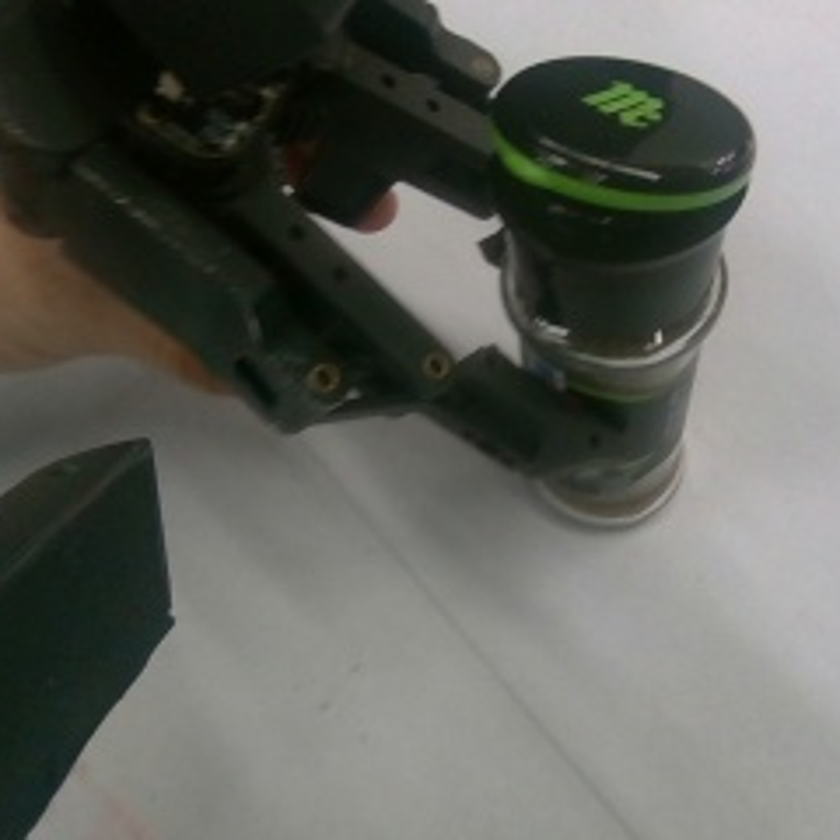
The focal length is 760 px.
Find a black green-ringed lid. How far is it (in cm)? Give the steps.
Position in the image: (621, 134)
Edges: (496, 104), (751, 168)
Span in the image = √((751 - 496)² + (168 - 104)²) = 263 px
Real span ≈ 3.8 cm
Depth = focal length × real span / span in the image = 760 × 3.8 / 263 = 11.0 cm
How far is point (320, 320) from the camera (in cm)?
13.2
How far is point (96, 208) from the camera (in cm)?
11.5
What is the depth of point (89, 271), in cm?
12.9
